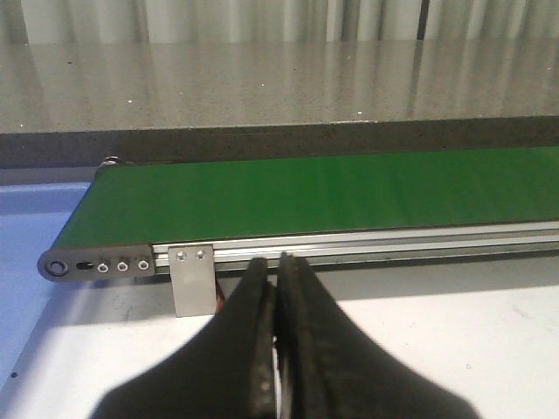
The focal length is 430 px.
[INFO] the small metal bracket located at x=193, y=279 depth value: 13.3 in
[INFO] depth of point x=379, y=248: 13.7 in
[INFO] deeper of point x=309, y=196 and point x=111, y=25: point x=111, y=25
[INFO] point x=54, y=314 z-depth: 14.0 in
